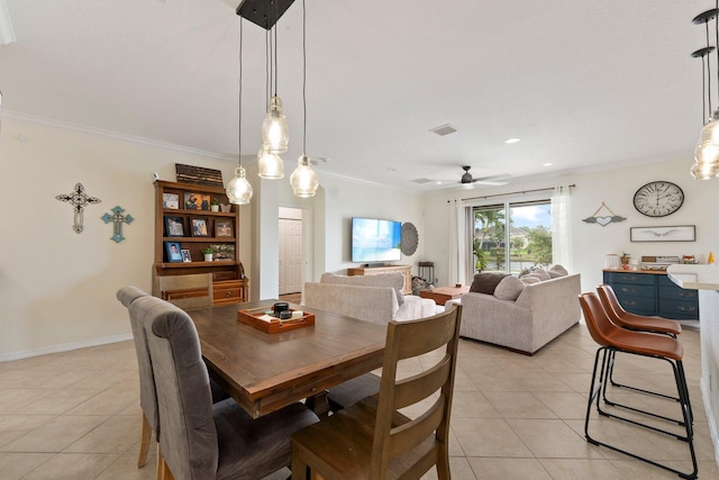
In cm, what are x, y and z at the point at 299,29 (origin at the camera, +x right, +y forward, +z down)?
(-39, 195, -137)

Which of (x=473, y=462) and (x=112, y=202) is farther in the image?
(x=112, y=202)

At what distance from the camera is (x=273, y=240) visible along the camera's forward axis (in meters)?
4.86

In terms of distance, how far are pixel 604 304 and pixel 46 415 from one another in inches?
167

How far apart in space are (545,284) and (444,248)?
3990 millimetres

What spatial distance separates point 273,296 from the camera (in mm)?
4957

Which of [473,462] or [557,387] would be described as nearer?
[473,462]

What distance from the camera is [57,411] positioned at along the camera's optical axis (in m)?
2.18

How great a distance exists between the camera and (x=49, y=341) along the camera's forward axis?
3.36m

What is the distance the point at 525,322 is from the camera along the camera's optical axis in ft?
10.8

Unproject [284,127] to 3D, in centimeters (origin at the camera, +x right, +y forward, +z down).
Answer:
(-43, 173, -65)

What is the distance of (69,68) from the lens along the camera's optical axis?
2.34 metres

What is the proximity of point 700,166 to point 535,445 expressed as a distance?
2.28 metres

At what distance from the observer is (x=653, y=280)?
4.35 meters

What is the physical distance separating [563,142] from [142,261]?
5.78m

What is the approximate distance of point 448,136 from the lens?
3801mm

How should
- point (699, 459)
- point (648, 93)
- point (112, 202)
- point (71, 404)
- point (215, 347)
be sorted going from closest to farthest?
point (215, 347) → point (699, 459) → point (71, 404) → point (648, 93) → point (112, 202)

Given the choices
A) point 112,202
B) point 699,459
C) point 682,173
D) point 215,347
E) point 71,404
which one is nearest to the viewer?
point 215,347

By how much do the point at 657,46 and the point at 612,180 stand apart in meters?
3.81

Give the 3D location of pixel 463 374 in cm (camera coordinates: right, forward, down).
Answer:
(99, 284, 128)

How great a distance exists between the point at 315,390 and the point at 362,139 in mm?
3380

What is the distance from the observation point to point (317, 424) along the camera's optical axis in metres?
1.24
